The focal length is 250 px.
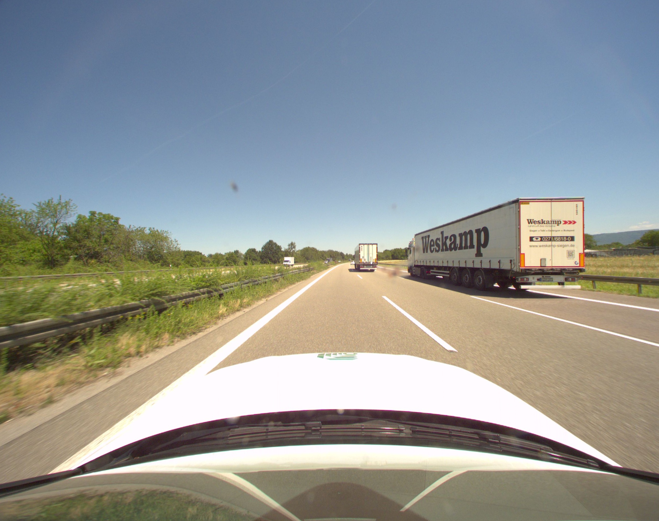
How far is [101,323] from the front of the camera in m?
4.54

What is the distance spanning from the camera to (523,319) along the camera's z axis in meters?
6.23

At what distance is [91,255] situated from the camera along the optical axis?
107 feet

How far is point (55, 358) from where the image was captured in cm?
359

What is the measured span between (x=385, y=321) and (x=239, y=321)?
12.1 feet

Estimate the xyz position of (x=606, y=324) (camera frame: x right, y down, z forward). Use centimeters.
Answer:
(633, 150, 573)

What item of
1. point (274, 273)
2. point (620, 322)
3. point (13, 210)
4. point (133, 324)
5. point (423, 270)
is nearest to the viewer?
point (133, 324)

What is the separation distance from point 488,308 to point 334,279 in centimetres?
1340

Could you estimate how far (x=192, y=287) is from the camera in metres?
7.13

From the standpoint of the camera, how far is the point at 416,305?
8342 millimetres

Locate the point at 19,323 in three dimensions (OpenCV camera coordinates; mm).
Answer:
(-4333, 878, 3397)

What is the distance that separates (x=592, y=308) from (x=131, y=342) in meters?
12.0

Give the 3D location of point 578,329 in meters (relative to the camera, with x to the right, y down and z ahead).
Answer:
(5.33, 1.50, 5.37)

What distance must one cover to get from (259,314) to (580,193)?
11740mm

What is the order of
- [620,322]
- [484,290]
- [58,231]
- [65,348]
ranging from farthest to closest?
[58,231] → [484,290] → [620,322] → [65,348]

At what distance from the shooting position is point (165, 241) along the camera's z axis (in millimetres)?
47030

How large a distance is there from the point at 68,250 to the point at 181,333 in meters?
39.7

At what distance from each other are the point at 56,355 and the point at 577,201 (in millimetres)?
14231

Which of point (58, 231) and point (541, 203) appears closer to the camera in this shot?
point (541, 203)

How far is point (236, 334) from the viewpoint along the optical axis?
5.20m

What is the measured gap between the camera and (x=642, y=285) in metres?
12.9

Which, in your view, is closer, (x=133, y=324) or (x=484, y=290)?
(x=133, y=324)

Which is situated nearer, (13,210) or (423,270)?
(423,270)
